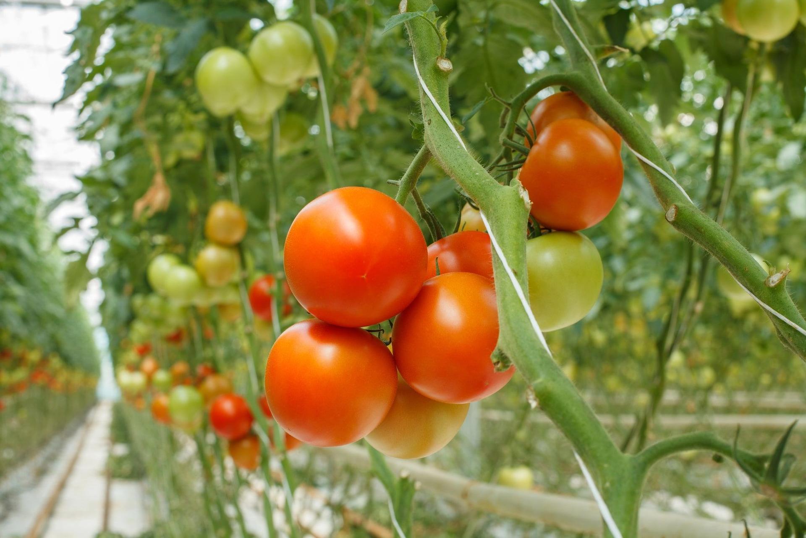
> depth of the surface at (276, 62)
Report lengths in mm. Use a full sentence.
The surface at (276, 62) has a depth from the camera of 974 millimeters.
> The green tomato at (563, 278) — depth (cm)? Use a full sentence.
From the lens, the green tomato at (563, 278) is about 49.2 centimeters away.
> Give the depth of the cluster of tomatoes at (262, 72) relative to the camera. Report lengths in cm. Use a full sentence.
The distance between the lens and the cluster of tomatoes at (262, 72) is 100.2 centimeters.
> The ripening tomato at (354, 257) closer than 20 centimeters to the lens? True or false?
False.
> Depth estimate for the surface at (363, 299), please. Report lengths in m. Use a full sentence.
The distance from the camera to the surface at (363, 299) is 0.449 meters.
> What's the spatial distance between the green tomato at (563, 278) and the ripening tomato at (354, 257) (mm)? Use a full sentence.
The 3D distance between the green tomato at (563, 278) and the ripening tomato at (354, 257) comes to 123 millimeters.
